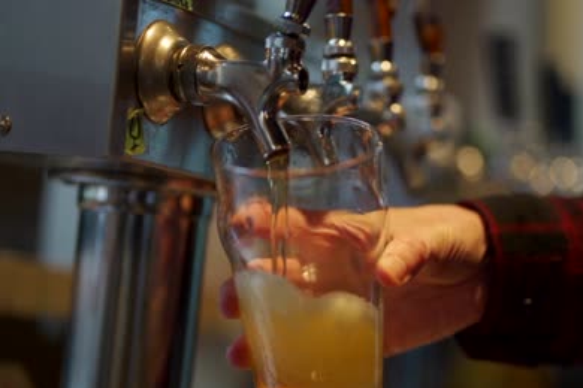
Between the glass rim at column 317, row 169 and the shirt cuff at column 519, row 279, the one that lies farther from the camera is the shirt cuff.
The camera sees point column 553, row 282 at a depth of 961 mm.
Going straight from the shirt cuff at column 519, row 279 to the glass rim at column 317, row 169 covers 255 mm.
The distance separating point column 320, row 329 and point column 133, row 93 is roughly 161 mm.
In this photo, of point column 320, row 329 and point column 2, row 281, the one closer to the camera is point column 320, row 329.
Measured in 3D, the distance from point column 2, row 281 to point column 553, row 282 is 524 mm.
Point column 133, row 93 is at a depth of 734 mm.
